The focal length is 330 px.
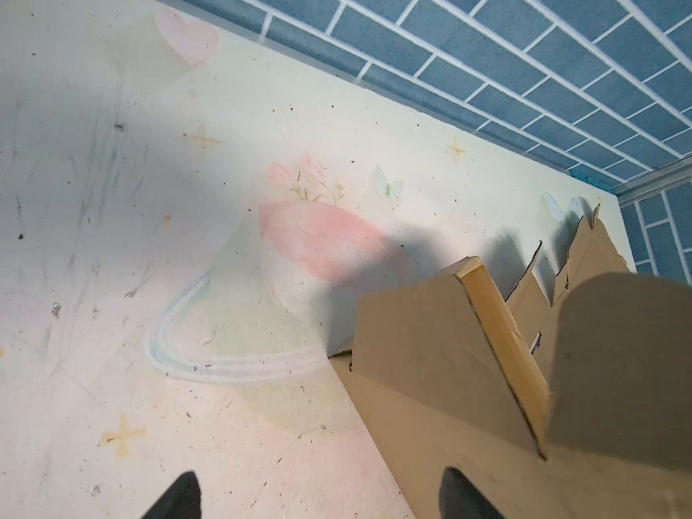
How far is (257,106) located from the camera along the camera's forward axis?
323mm

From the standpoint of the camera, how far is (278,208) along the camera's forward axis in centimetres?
30.3

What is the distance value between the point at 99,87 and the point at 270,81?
0.488ft

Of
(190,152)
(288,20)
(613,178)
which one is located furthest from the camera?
(613,178)

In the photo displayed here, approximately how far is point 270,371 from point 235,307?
0.180ft

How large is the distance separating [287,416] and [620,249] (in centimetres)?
70.4

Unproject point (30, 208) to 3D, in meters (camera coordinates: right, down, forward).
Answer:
(-0.207, -0.031, 0.203)

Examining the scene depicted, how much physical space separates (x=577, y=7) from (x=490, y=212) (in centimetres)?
20.8

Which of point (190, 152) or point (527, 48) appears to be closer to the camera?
point (190, 152)

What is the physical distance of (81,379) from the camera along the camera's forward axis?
0.622ft

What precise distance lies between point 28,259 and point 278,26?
32.0cm

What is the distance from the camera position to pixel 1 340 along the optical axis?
0.18 meters

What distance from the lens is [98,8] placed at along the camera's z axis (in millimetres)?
269

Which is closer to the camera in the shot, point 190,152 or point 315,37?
point 190,152

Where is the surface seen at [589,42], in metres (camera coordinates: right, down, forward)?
(0.275, -0.229, 0.436)

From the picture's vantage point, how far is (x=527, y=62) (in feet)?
1.48

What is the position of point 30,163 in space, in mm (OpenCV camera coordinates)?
(-212, -60, 211)

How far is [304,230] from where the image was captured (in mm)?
311

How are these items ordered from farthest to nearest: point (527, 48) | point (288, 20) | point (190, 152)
point (527, 48) → point (288, 20) → point (190, 152)

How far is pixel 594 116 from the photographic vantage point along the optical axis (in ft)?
1.83

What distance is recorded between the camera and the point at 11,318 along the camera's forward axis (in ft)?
0.59

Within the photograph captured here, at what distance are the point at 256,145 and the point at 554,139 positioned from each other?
0.52m
